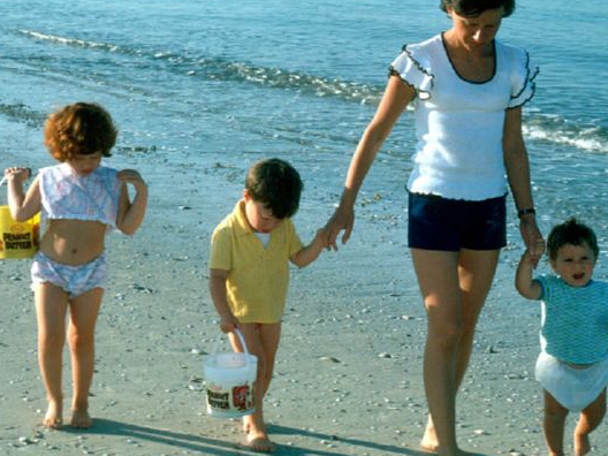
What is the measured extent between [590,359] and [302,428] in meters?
1.23

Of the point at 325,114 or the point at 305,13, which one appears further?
the point at 305,13

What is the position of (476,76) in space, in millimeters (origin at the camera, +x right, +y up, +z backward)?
(628, 552, -4669)

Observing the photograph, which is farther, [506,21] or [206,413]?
[506,21]

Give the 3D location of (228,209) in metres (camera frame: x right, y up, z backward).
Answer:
(-0.55, 0.14, -9.38)

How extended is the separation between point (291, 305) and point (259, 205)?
2.24m

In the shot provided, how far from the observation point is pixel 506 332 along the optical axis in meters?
6.74

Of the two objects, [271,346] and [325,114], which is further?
[325,114]

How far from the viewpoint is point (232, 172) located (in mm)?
10876

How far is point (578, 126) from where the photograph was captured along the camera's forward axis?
1513cm

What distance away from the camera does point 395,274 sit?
7.76 metres

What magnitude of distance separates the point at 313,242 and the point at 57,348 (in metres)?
1.13

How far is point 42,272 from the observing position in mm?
5136

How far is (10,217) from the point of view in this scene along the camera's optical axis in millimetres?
5205

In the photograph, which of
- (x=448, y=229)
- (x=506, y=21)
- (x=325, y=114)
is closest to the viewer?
(x=448, y=229)

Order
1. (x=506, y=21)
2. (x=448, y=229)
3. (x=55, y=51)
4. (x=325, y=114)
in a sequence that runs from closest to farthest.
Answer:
(x=448, y=229), (x=325, y=114), (x=55, y=51), (x=506, y=21)

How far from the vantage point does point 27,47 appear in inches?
840

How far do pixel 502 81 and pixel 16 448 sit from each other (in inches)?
91.0

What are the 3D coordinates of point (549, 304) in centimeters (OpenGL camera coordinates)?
(94, -29, -490)

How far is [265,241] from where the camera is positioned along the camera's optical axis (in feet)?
16.4

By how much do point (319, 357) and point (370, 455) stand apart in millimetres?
1184

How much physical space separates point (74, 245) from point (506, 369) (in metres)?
2.24

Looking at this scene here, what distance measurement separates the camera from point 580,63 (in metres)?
21.2
